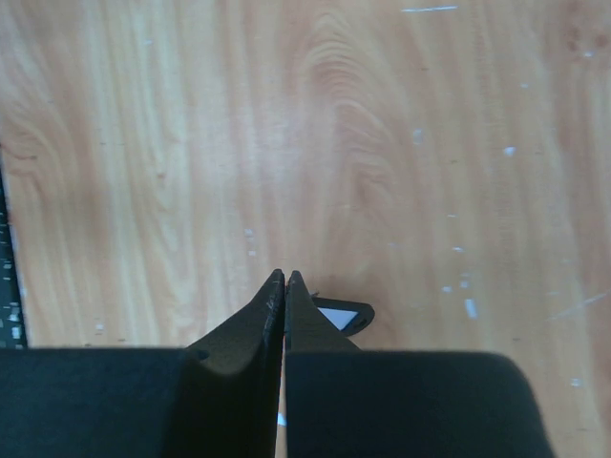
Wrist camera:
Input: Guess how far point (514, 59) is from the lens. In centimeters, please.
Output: 17.5
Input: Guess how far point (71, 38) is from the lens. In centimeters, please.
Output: 19.3
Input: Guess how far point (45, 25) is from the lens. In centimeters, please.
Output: 19.4
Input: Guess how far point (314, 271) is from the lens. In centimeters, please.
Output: 18.6
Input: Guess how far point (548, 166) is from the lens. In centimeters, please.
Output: 17.5
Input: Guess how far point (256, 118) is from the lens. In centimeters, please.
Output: 18.6
